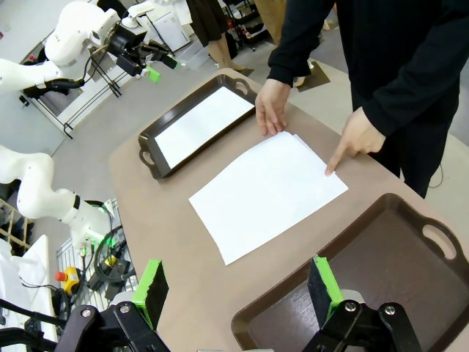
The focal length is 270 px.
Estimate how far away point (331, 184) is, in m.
0.532
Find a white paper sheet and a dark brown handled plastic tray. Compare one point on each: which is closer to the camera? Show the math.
White paper sheet: pixel (275, 185), depth ≈ 58.8 cm
Dark brown handled plastic tray: pixel (382, 258), depth ≈ 40.4 cm
Comparison: 40.4 < 58.8
Answer: dark brown handled plastic tray
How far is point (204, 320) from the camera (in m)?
0.477
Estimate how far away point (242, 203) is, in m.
0.597
